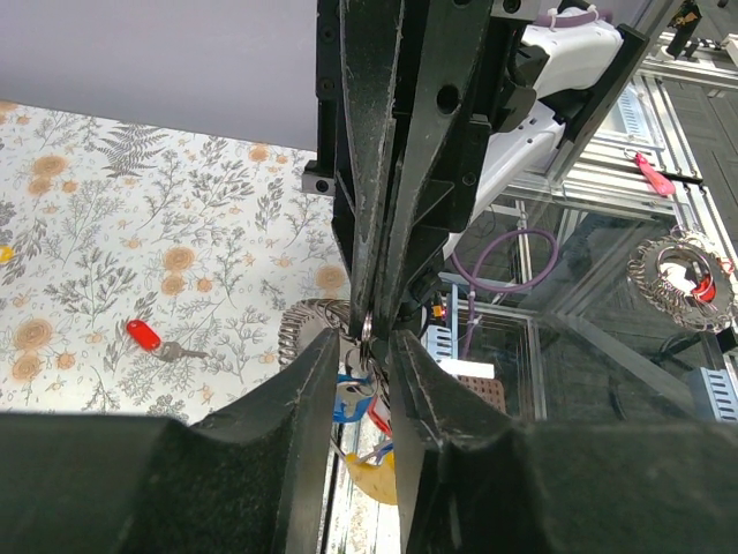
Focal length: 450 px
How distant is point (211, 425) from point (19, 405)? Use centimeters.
approximately 54.5 cm
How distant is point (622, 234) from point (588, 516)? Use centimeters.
approximately 88.9 cm
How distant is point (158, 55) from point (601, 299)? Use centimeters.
approximately 85.8 cm
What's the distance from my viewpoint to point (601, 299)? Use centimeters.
approximately 83.4 cm
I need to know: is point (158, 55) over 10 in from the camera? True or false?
true
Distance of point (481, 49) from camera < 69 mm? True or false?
false
